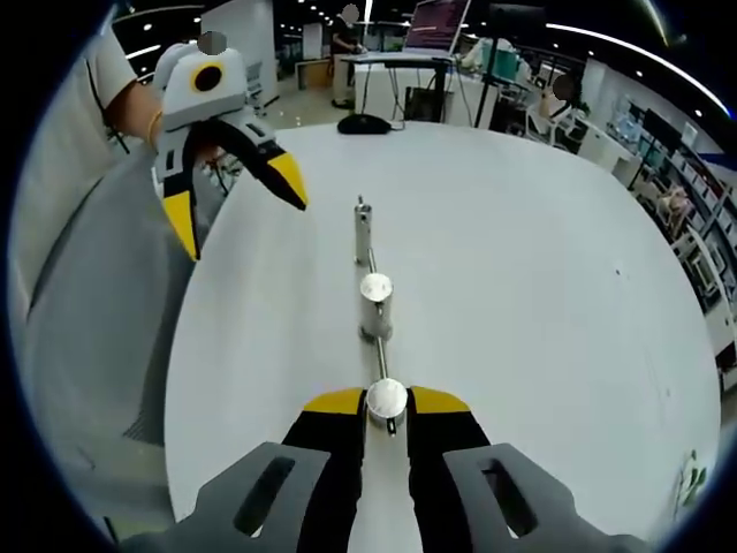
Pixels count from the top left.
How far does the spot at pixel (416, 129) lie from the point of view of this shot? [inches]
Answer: 18.0 in
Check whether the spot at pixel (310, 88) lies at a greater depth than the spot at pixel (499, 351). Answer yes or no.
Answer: yes
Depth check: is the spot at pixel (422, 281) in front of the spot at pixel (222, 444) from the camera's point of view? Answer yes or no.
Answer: no
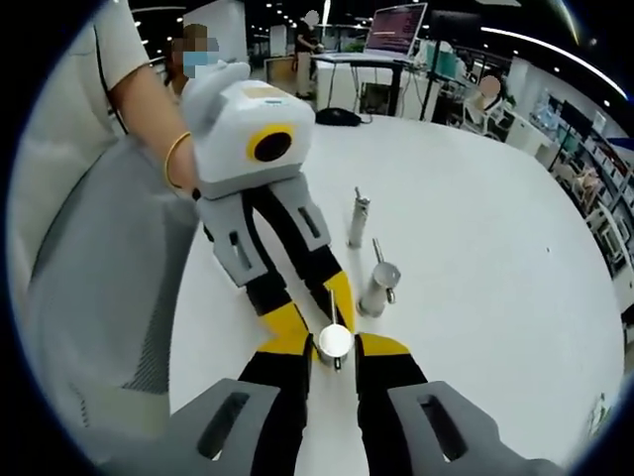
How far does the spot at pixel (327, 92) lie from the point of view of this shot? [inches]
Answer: 65.5 in
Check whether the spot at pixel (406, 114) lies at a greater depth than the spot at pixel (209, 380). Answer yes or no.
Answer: yes
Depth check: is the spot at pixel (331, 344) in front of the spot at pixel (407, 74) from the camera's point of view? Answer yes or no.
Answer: yes
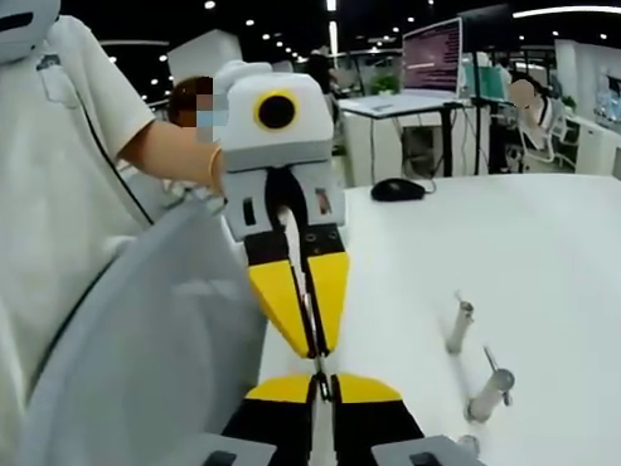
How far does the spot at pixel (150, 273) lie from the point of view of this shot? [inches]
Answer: 8.9 in
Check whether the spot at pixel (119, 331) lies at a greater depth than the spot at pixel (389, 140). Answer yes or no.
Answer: no
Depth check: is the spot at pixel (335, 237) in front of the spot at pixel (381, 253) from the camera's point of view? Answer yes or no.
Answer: yes
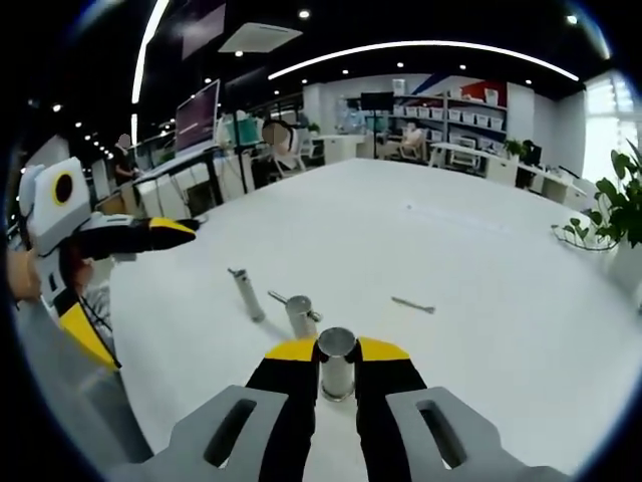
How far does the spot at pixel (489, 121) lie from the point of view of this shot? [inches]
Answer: 120.7 in
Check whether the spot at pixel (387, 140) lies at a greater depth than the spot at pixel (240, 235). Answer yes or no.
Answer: yes
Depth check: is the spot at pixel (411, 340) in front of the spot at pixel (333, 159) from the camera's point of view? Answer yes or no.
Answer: yes
